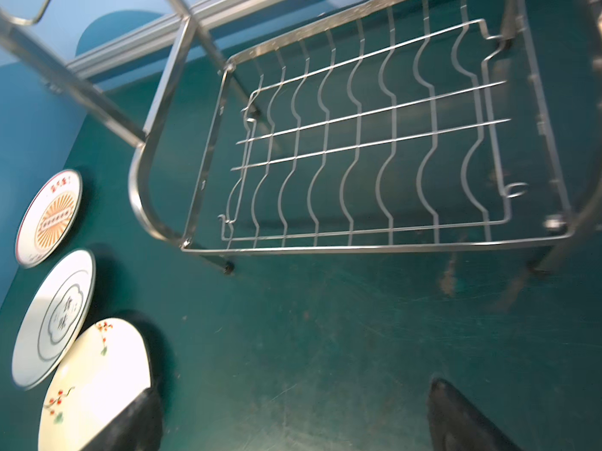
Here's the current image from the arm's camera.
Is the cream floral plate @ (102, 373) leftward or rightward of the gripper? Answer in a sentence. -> Pretty sure it's left.
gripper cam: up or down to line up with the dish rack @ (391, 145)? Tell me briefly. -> Up from the camera's view.
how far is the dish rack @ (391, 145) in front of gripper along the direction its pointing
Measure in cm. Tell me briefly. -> Approx. 26.5 cm.
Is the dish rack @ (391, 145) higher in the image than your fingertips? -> Yes.
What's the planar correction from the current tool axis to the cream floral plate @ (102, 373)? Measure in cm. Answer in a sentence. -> You'd move 24.5 cm to the left and 24.3 cm down.
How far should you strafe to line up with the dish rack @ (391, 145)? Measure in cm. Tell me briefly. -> Around 12.0 cm to the right.
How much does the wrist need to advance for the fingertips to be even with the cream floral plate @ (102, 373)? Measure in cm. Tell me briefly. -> Still 21.1 cm.
